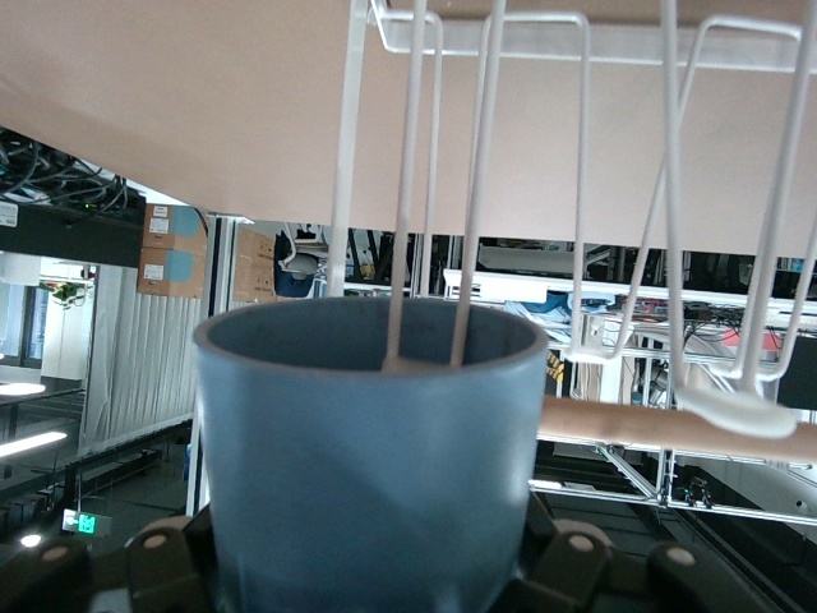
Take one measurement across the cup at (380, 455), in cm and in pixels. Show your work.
Real span ≈ 7.2 cm
Opposite edges: (204, 455), (534, 455)
Span in pixels = 534 − 204 = 330 px
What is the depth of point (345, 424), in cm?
8.9
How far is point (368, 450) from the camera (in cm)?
9.1
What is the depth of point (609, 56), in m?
0.242
